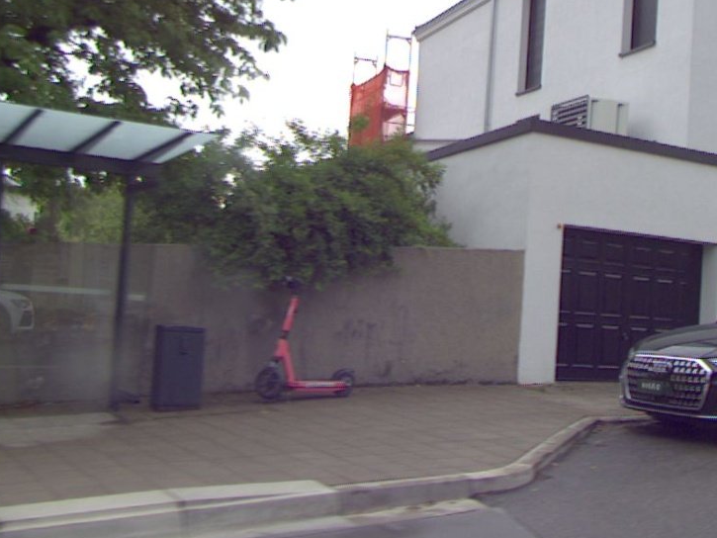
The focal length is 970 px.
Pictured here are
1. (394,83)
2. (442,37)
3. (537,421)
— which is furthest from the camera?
(394,83)

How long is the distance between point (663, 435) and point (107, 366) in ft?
17.3

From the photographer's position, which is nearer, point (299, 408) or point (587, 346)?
point (299, 408)

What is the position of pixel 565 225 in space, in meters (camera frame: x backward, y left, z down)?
(-12.91, -2.76, -0.56)

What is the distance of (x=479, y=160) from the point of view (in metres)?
13.8

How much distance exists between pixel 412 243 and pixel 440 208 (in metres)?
3.41

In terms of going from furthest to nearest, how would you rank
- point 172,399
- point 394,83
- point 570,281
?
point 394,83, point 570,281, point 172,399

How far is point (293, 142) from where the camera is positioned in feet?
41.7

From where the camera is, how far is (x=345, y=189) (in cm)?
1106

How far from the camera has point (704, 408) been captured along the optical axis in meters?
8.53

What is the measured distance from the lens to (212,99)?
11808mm

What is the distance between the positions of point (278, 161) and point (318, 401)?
2925 millimetres

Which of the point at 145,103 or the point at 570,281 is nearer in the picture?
the point at 145,103

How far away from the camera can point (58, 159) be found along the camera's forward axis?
9094mm

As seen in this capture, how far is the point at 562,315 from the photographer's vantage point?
13.2 meters

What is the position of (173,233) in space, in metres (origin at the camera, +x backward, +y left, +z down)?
(-10.70, 2.02, -0.37)

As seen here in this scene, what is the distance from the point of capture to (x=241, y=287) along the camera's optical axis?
10.7m

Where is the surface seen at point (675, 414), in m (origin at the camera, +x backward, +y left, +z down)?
(-9.73, -3.18, 1.40)

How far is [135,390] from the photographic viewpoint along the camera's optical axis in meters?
9.97

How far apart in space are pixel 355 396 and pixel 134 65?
4.74 m

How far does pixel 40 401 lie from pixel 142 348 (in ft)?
3.83

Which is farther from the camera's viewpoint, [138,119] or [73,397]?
[138,119]

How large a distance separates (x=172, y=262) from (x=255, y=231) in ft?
3.07
